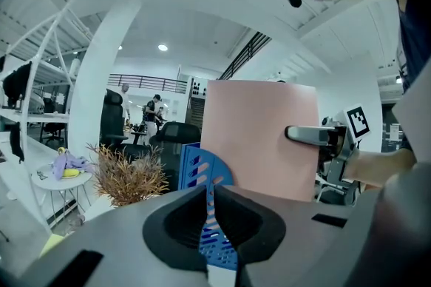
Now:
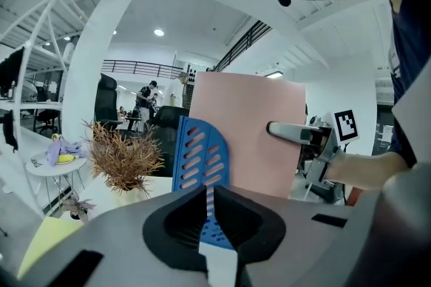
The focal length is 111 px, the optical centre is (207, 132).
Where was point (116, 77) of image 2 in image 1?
[122, 91]
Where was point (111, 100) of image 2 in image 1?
[117, 115]
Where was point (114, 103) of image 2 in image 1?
[119, 119]
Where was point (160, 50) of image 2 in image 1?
[164, 65]
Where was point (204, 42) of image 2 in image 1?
[206, 56]
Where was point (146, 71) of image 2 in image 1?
[152, 85]
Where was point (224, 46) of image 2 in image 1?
[226, 58]
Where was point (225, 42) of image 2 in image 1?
[227, 55]
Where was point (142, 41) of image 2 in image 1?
[147, 56]
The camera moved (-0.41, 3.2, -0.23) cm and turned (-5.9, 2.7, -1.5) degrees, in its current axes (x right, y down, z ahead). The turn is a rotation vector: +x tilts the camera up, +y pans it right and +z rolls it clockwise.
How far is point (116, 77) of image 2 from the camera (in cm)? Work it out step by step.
Match in image 1: (122, 91)
Lens distortion: too large to triangulate
Depth by eye ≈ 441.0 cm
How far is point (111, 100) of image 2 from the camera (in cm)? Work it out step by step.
Match in image 1: (117, 115)
Lens distortion: too large to triangulate
Depth by eye ≈ 116.2 cm
